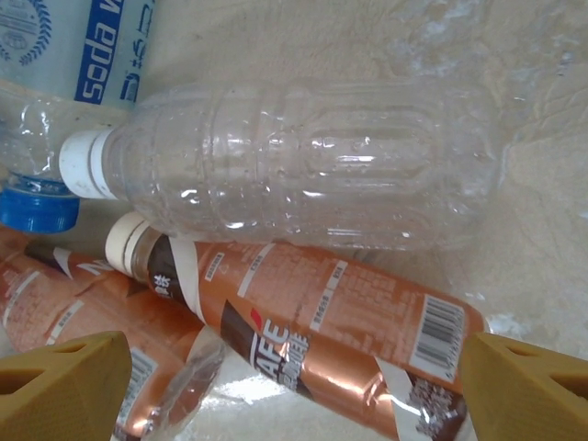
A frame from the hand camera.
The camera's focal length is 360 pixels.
The distance separating the bottle near <305, 161> from the fingertips is 5.6cm.
